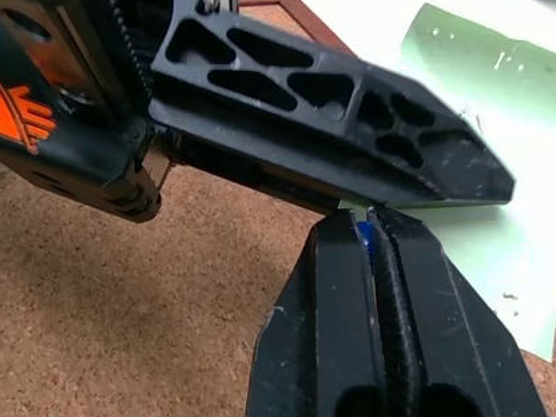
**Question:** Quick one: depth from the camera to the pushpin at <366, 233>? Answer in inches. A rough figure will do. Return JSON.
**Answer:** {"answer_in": 3}

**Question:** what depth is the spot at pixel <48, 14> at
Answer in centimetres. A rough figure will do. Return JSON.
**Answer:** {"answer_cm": 7}

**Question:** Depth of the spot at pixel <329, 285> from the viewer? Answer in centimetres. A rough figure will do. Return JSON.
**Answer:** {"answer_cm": 7}

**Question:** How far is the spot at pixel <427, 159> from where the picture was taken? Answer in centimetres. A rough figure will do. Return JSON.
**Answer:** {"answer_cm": 10}

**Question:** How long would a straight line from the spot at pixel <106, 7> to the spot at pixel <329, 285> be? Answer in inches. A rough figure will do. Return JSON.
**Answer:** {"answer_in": 2}

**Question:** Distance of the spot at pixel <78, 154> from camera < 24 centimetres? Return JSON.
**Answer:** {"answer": true}

